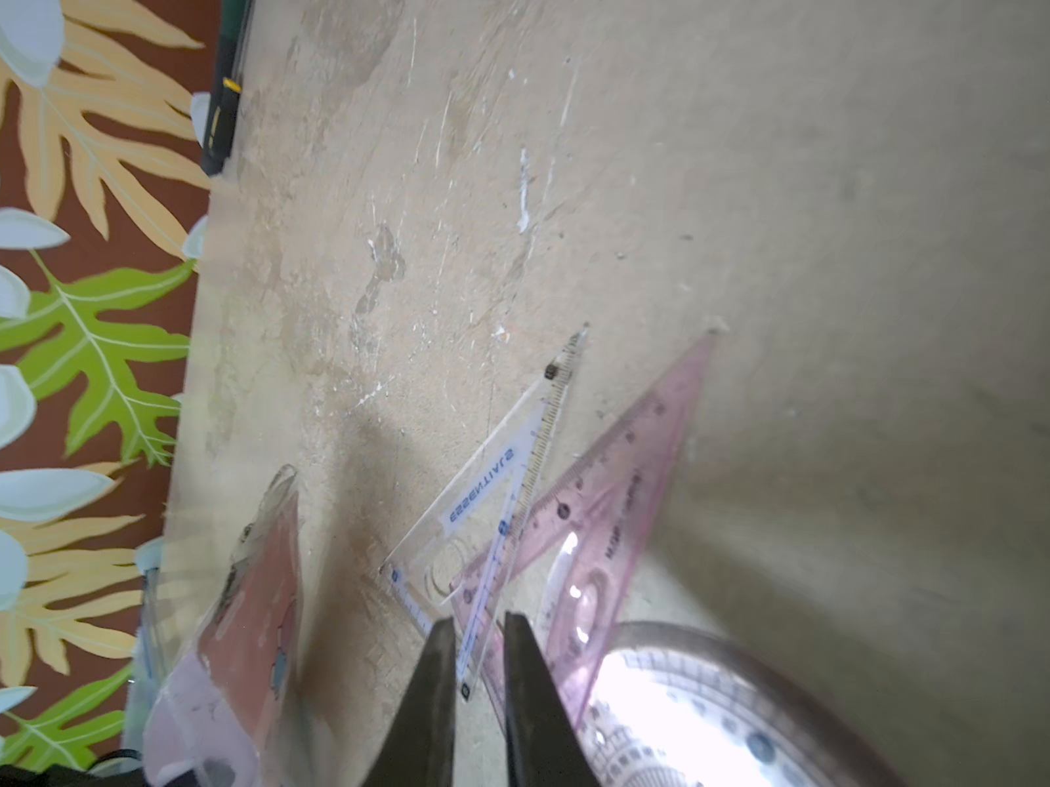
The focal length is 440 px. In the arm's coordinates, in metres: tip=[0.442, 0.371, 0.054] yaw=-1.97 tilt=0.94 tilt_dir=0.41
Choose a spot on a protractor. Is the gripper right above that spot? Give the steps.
Protractor: pixel (699, 709)
Going straight down, the gripper lands at: (579, 601)
Offset right in the picture ≈ 0.030 m
Offset up in the picture ≈ -0.015 m
Picture right, in the arm's axes = (cos(yaw), sin(yaw)) = (cos(-1.97), sin(-1.97)) = (-0.389, -0.921)
Picture up, in the arm's axes = (-sin(yaw), cos(yaw)) = (0.921, -0.389)
Move = offset right × picture right + offset up × picture up = 0.030 × (-0.389, -0.921) + (-0.015) × (0.921, -0.389) = (-0.025, -0.022) m
Target = tip + move = (0.442, 0.371) + (-0.025, -0.022) = (0.417, 0.349) m
Distance to move = √((-0.025)² + (-0.022)²) = 0.033 m
Lined up (within 0.02 m)? 0.033 ≥ 0.02, so no
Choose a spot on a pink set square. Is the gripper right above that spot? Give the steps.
Pink set square: pixel (604, 503)
Going straight down, the gripper lands at: (579, 601)
Offset right in the picture ≈ 0.009 m
Offset up in the picture ≈ 0.025 m
Picture right, in the arm's axes = (cos(yaw), sin(yaw)) = (cos(-1.97), sin(-1.97)) = (-0.389, -0.921)
Picture up, in the arm's axes = (-sin(yaw), cos(yaw)) = (0.921, -0.389)
Move = offset right × picture right + offset up × picture up = 0.009 × (-0.389, -0.921) + 0.025 × (0.921, -0.389) = (0.020, -0.018) m
Target = tip + move = (0.442, 0.371) + (0.020, -0.018) = (0.462, 0.353) m
Distance to move = √(0.020² + (-0.018)²) = 0.027 m
Lined up (within 0.02 m)? 0.027 ≥ 0.02, so no
